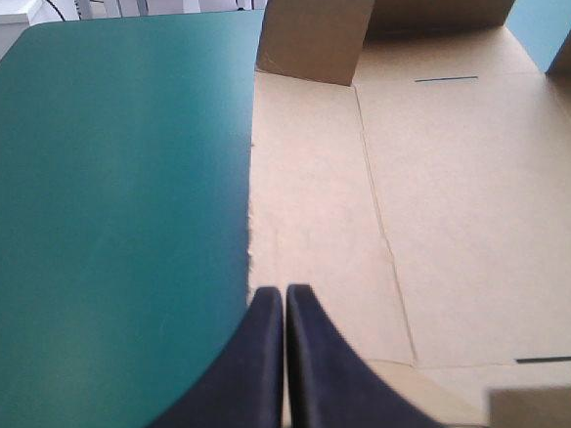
The estimated depth of the point at [135, 373] from the camera is 30 centimetres.
The straight-line distance between the point at [2, 93] and the point at [136, 262] is 33 centimetres.
The Euclidean distance from the point at [182, 316] to the point at [8, 225] measures 18 centimetres.
